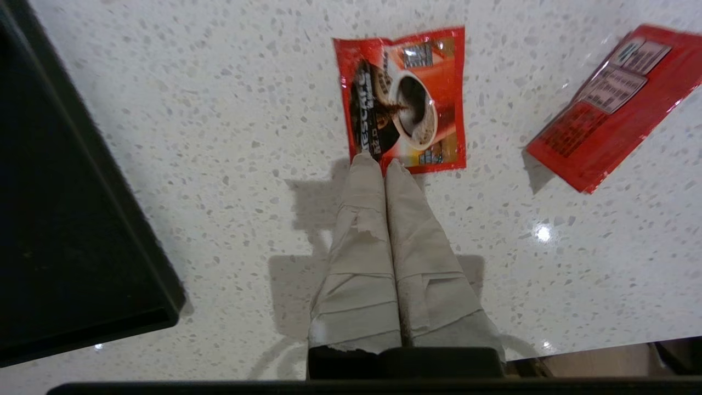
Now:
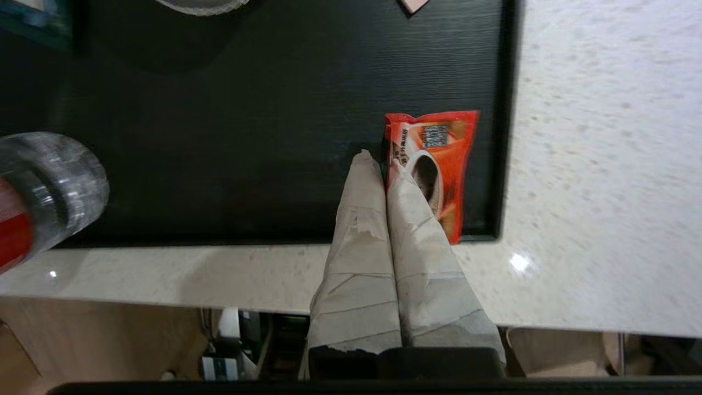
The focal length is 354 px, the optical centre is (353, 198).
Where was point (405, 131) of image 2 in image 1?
moved
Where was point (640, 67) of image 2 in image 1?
[226, 107]
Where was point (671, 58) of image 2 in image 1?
[251, 90]
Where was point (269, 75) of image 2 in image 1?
out of view
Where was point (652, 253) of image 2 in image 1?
hidden
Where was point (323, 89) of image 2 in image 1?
out of view
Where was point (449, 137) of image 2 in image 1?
moved
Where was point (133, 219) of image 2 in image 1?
out of view
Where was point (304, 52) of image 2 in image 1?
out of view
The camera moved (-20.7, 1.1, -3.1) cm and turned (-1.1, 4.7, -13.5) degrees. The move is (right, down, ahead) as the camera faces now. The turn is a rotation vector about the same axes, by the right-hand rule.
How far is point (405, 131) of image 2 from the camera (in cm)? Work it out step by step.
Match in image 1: it moved, so can't triangulate
Depth by eye ≈ 11.8 cm
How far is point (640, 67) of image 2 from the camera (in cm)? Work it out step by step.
Match in image 1: (226, 107)
Lens distortion: small
Corrected for the turn = (226, 107) rotated by (1.1, -4.7, 13.5) degrees = (218, 65)
Shift in x = 218 - 640 = -422 px
Pixels from centre = 218 - 353 = -135 px
Depth = (focal length × move right - pixels from centre × move ahead) / shift = (354 × (-20.7) - (-135) × (-3.1)) / (-422) = (-7327.8 - 418.5) / (-422) = -7746.3 / (-422) = 18.4 cm
